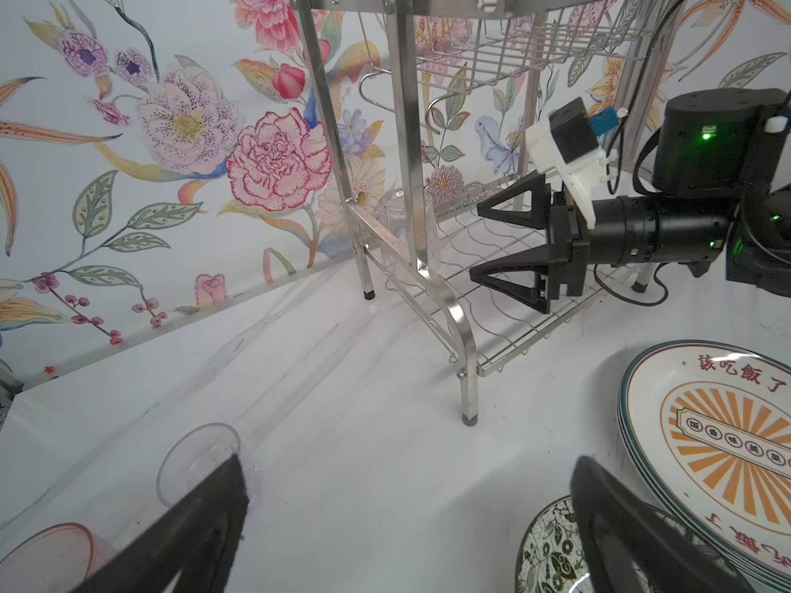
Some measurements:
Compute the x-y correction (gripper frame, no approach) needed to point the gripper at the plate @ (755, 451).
right: 30 cm and down: 16 cm
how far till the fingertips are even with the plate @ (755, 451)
13 cm
